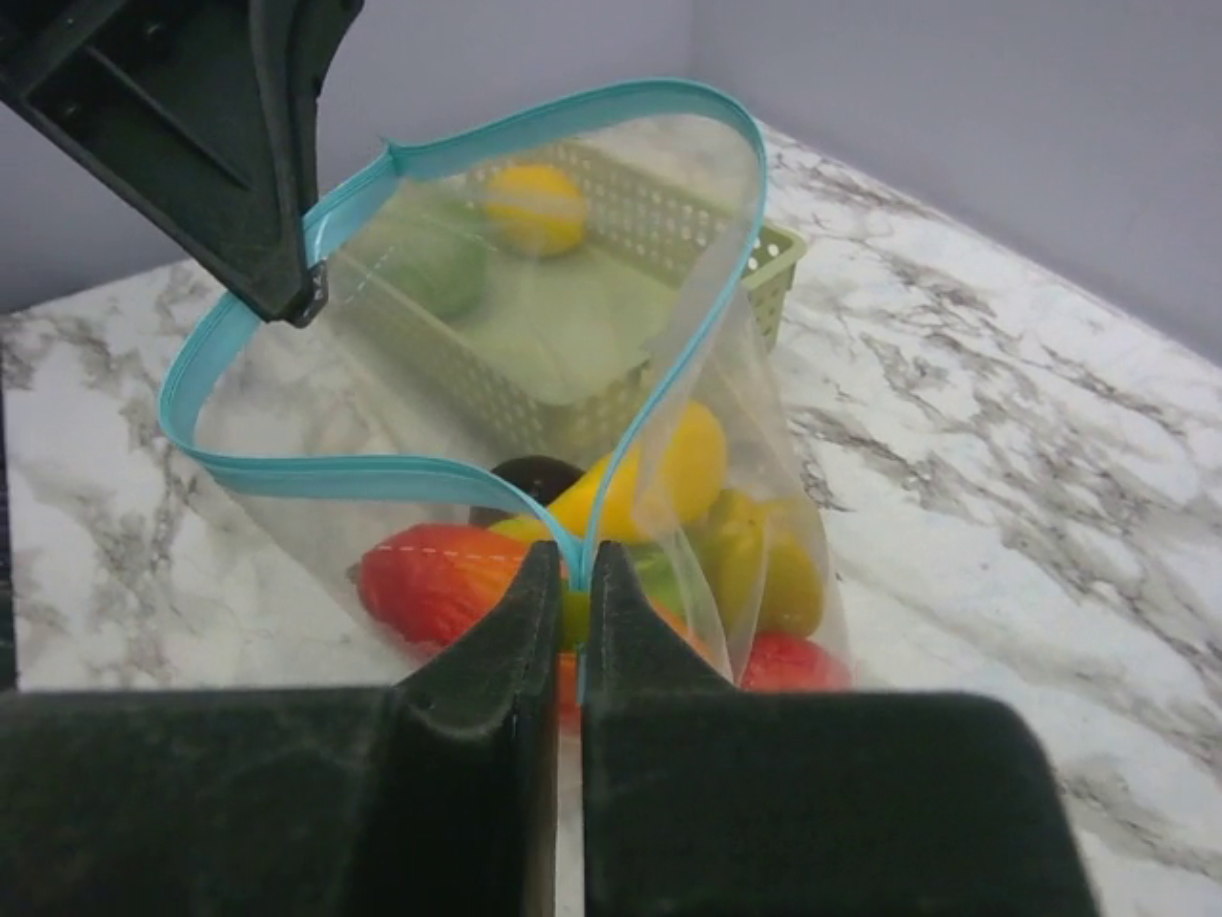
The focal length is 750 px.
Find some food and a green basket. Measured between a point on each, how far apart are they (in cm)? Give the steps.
Food: at (531, 201), depth ≈ 56.9 cm
Green basket: at (646, 220), depth ≈ 54.9 cm
Gap across the image ≈ 8.9 cm
Depth gap = 56.9 − 54.9 = 2.0 cm
Total distance = √(gap across the image² + depth gap²) = √(8.9² + 2.0²) = 9.1 cm
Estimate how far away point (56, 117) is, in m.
0.190
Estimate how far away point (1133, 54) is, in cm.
46.9
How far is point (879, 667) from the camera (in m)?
0.357
